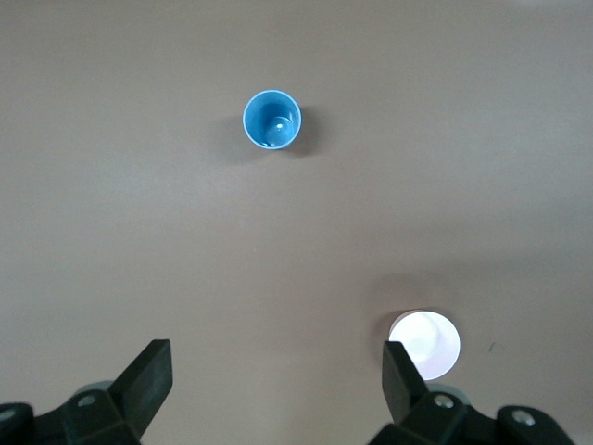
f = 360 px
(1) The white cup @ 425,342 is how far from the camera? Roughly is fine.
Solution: 63 cm
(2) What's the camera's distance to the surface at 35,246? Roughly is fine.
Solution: 64 cm
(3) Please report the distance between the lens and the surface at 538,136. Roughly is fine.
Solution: 60 cm
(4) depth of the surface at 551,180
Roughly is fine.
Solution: 60 cm
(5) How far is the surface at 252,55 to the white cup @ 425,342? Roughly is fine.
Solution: 58 cm
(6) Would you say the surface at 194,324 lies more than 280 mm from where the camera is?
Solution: Yes
